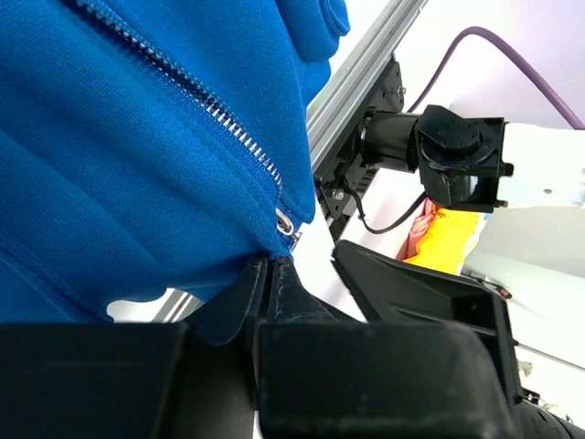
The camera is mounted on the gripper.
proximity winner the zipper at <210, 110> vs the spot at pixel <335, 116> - the zipper at <210, 110>
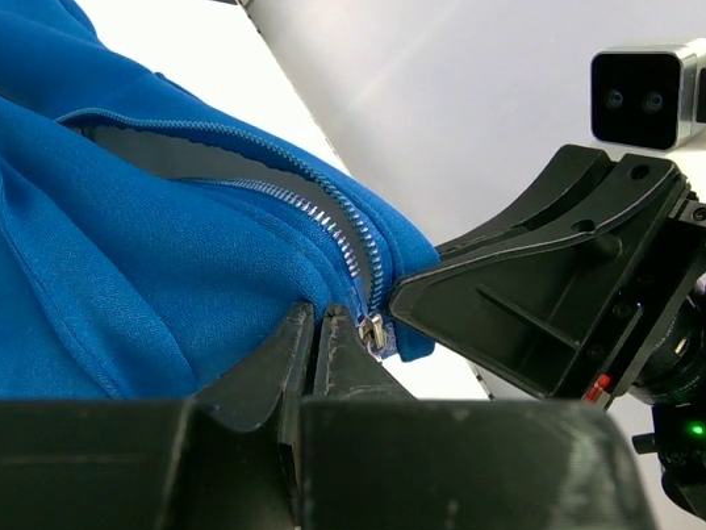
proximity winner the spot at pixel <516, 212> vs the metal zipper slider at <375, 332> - the metal zipper slider at <375, 332>
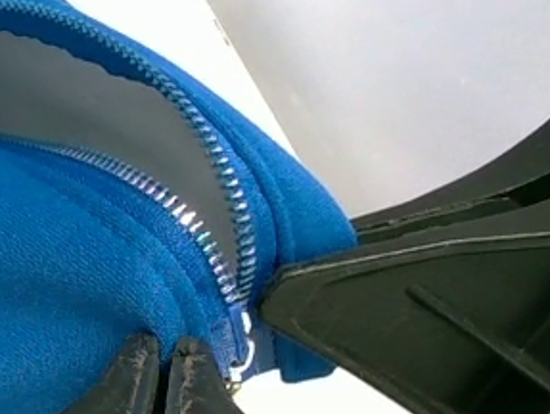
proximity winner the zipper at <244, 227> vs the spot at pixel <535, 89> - the zipper at <244, 227>
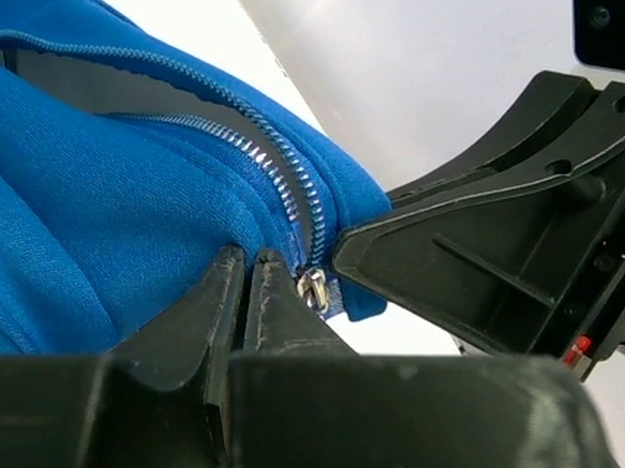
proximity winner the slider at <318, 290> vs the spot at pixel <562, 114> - the slider at <318, 290>
